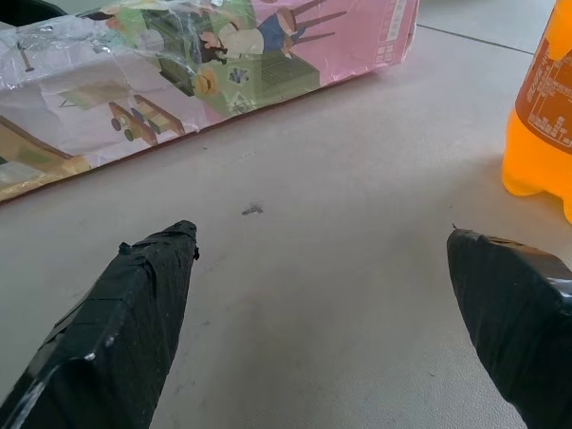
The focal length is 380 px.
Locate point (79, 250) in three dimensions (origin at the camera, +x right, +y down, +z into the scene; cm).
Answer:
(-8.6, 1.5, 15.4)

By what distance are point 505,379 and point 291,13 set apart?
0.558 feet

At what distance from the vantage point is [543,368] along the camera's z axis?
0.065 m

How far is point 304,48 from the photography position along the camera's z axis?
190mm

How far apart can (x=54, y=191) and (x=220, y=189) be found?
83mm

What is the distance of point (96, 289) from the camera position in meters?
0.065

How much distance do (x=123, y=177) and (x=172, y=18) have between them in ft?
0.255

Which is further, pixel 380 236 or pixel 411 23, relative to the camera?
pixel 411 23

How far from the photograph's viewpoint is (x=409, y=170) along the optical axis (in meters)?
0.174

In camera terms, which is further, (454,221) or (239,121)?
(239,121)

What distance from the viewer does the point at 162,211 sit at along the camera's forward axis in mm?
167

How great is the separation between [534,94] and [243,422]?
0.486 ft

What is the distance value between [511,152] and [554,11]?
5.0 centimetres

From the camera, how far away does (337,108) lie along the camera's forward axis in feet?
0.696

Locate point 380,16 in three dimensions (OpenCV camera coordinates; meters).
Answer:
(0.051, -0.106, 0.199)

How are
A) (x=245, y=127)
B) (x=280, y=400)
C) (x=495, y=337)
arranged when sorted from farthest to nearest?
1. (x=245, y=127)
2. (x=280, y=400)
3. (x=495, y=337)

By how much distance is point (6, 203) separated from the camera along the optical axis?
178mm

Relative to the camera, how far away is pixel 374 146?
0.615ft

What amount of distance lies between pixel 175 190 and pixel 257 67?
7.4 centimetres

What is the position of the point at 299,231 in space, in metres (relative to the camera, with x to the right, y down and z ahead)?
(0.005, 0.007, 0.153)

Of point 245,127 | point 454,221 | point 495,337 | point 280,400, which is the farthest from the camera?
point 245,127

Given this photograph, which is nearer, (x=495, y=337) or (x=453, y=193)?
(x=495, y=337)

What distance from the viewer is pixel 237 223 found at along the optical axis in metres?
0.159
